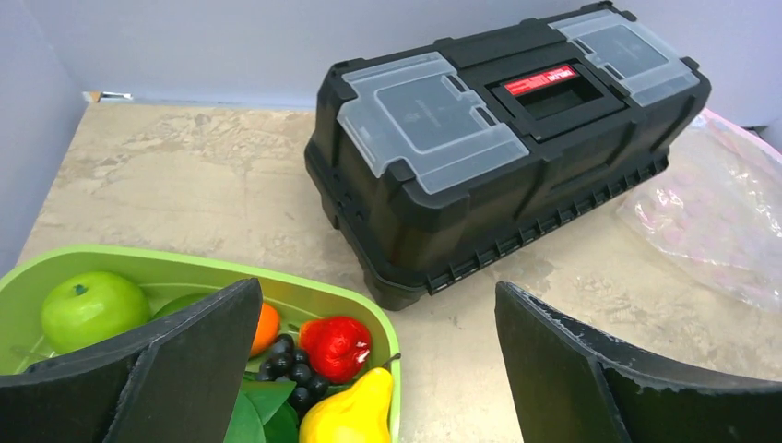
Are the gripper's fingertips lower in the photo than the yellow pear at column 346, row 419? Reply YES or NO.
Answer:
NO
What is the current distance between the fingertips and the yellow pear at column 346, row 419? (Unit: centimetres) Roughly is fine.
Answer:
19 centimetres
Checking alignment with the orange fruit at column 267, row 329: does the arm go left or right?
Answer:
Left
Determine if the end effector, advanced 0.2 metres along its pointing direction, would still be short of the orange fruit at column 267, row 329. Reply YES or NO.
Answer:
NO
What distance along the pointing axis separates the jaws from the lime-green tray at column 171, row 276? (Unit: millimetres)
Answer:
138 millimetres
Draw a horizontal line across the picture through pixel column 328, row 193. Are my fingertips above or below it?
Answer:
Below
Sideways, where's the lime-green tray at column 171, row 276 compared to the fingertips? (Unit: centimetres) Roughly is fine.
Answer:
21 centimetres left
